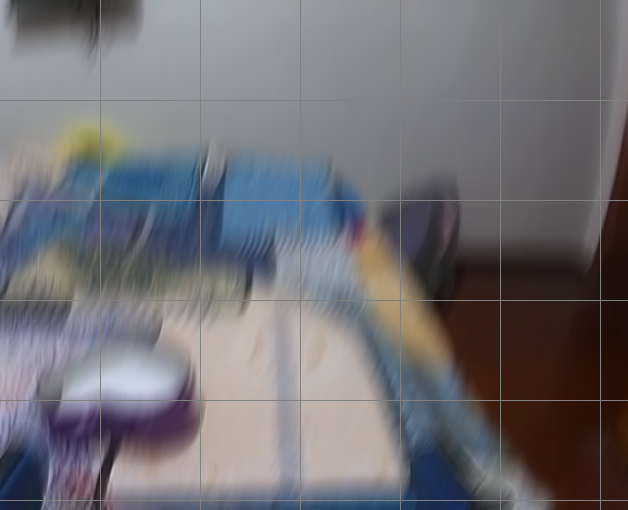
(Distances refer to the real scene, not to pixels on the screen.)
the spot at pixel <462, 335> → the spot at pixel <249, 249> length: 1.00 meters
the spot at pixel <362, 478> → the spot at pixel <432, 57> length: 1.56 meters
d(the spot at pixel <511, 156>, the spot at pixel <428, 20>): 0.60 meters
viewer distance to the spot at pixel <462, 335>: 1.51 meters
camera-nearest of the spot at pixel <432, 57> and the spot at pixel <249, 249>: The spot at pixel <249, 249>
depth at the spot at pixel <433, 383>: 0.35 meters
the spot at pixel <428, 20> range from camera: 1.47 meters
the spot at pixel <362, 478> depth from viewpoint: 0.23 meters
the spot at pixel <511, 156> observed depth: 1.74 meters
